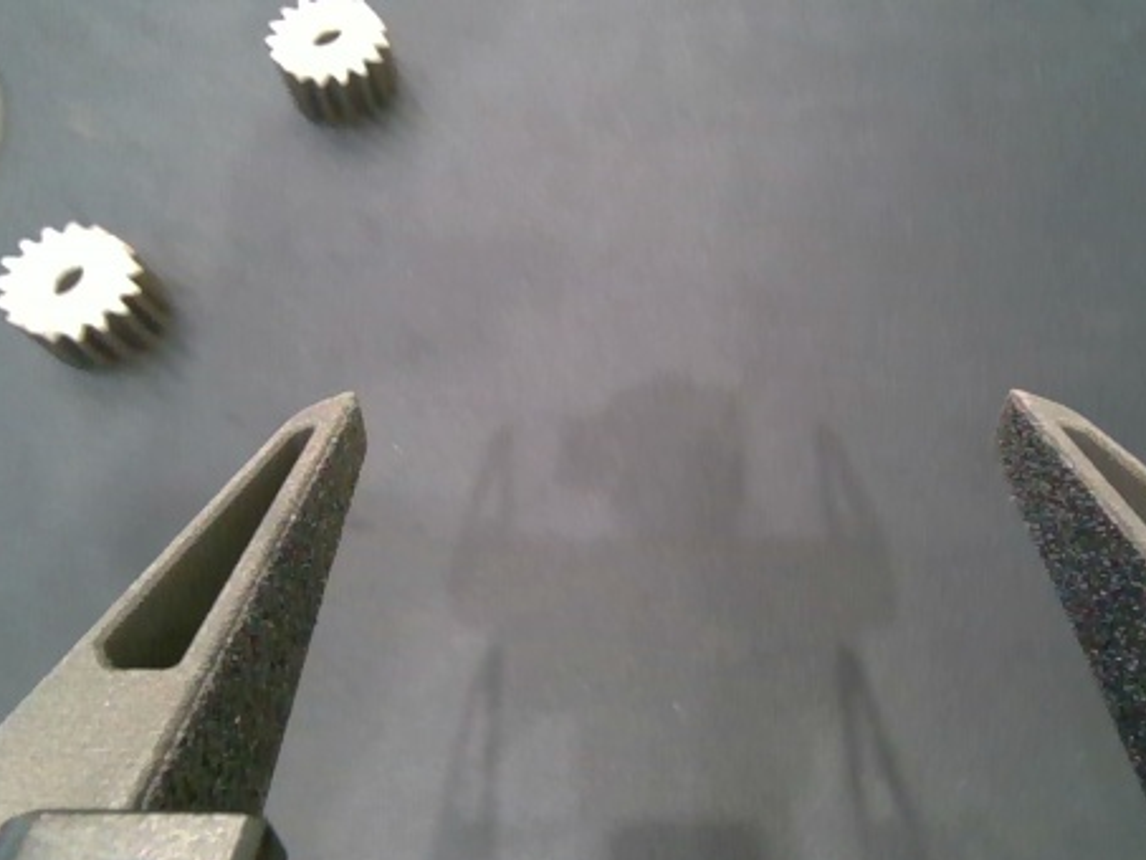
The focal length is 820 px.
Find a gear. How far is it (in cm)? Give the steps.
Pixel: (74, 287)
Edge pixels: (39, 339), (130, 248)
Size in the image = sqrt((130 - 39)**2 + (339 - 248)**2) = 129 px
Physical size ~ 4.1 cm
Distance = focal length * physical size / size in the image = 820 * 4.1 / 129 = 26.1 cm
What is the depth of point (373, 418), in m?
0.273
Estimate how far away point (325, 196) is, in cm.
30.8
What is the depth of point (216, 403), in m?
0.276
